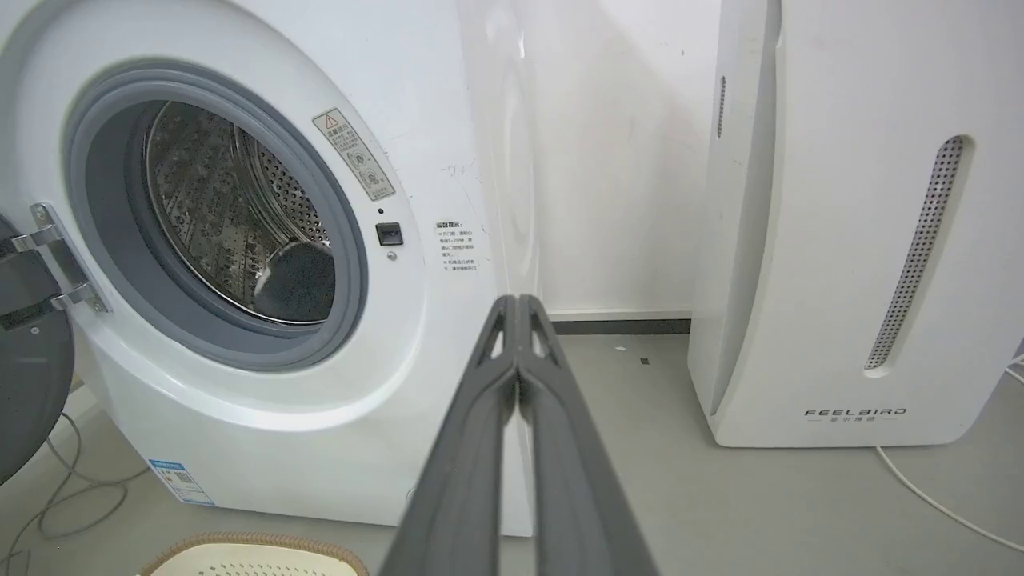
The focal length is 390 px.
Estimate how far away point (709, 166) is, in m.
0.61
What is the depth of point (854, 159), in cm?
40.7
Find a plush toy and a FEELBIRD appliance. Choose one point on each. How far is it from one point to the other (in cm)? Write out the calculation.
Plush toy: pixel (298, 280), depth ≈ 57.1 cm
FEELBIRD appliance: pixel (839, 239), depth ≈ 44.7 cm
Difference in the image plane ≈ 69.5 cm
Depth difference = 57.1 - 44.7 = 12.4 cm
Straight-line distance = sqrt(difference in the image plane^2 + depth difference^2) = sqrt(69.5^2 + 12.4^2) = 70.6 cm
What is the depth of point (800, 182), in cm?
42.7
